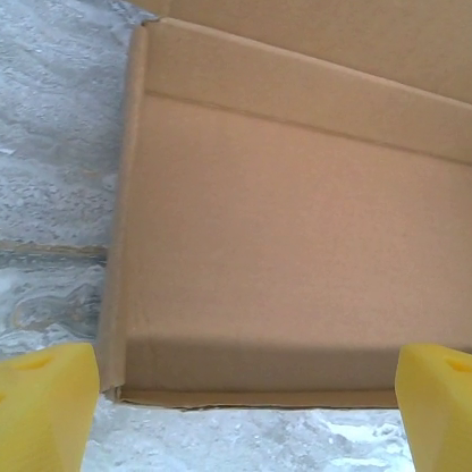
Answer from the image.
Seen from the wrist camera, the plain brown cardboard paper box at (346, 191) is offset from the fingertips by 0.064 metres to the right.
The camera sees the plain brown cardboard paper box at (346, 191) at a depth of 0.286 metres.
